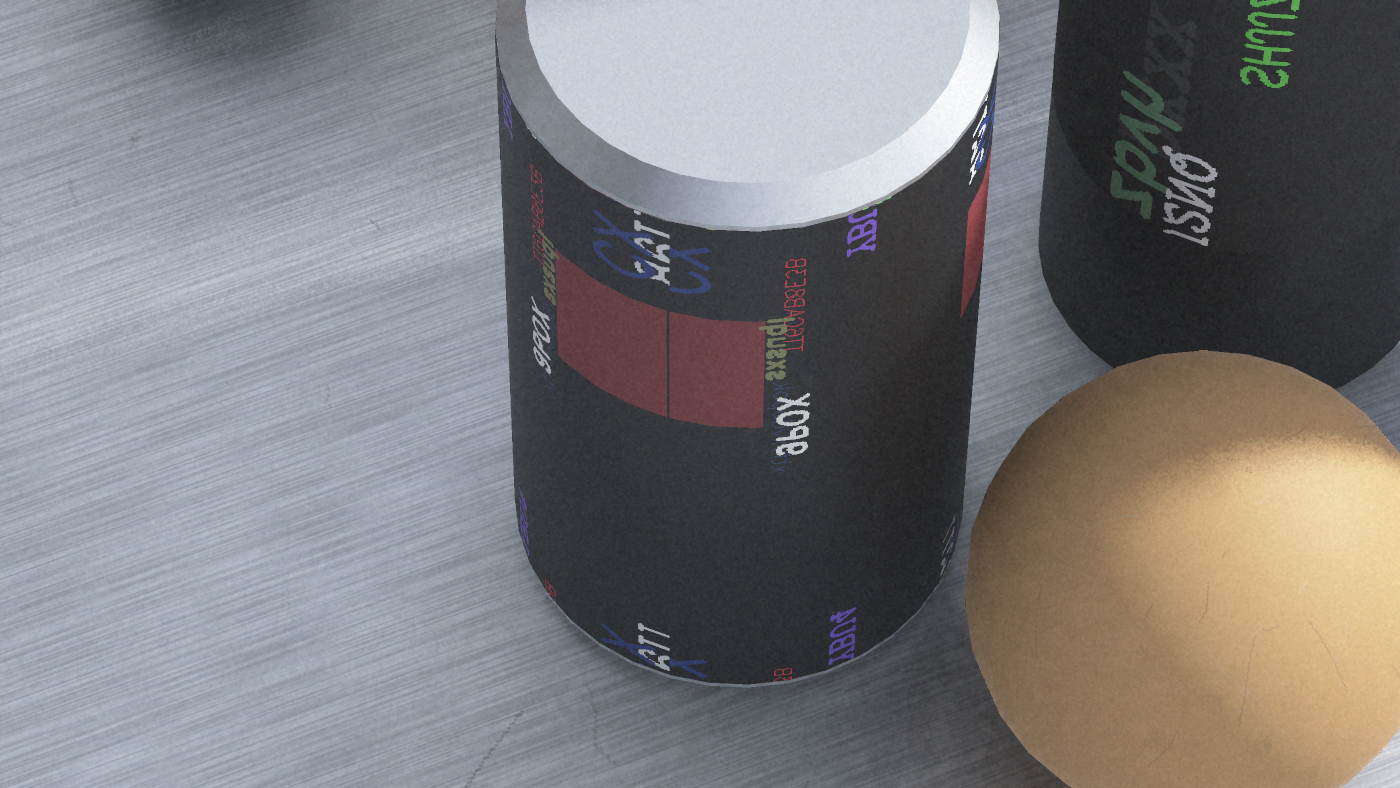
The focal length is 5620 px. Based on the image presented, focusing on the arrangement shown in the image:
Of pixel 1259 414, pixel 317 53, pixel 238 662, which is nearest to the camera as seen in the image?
pixel 1259 414

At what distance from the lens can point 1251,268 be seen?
2.671 ft

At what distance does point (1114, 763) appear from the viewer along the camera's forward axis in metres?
0.77

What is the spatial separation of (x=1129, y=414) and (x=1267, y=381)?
2.0 centimetres

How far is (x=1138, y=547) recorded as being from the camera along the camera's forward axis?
756mm

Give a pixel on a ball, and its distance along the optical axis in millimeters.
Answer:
(1193, 580), 754 millimeters

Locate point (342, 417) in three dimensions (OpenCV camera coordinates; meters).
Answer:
(-0.054, 0.004, 0.842)

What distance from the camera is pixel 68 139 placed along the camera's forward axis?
871mm

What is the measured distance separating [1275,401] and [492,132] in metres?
0.16

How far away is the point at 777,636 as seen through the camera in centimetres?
80.1

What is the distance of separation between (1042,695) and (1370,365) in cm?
10.6

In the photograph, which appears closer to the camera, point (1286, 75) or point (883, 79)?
point (883, 79)

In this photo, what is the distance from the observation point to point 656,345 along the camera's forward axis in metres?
0.74

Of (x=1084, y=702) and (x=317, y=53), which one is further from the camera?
(x=317, y=53)

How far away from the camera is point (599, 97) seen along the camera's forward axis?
2.374 feet

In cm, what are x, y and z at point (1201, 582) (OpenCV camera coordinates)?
(6.7, 2.5, 75.3)

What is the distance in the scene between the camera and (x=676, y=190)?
2.353 feet

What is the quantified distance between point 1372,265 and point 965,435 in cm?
6.8
